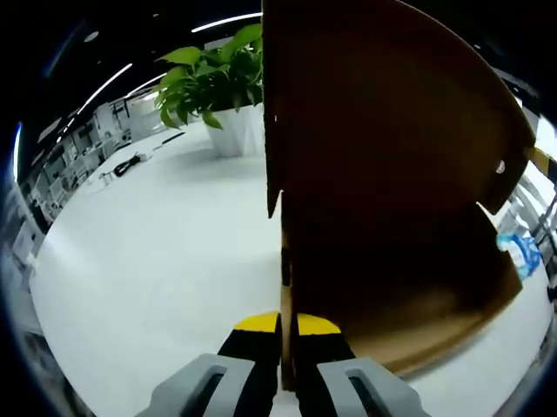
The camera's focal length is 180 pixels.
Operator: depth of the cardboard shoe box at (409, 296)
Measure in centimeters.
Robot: 16.3 cm.
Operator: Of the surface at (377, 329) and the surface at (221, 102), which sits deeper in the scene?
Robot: The surface at (221, 102).
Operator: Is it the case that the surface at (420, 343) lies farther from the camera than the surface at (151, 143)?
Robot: No.
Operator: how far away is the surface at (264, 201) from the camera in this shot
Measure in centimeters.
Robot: 30.1 cm.
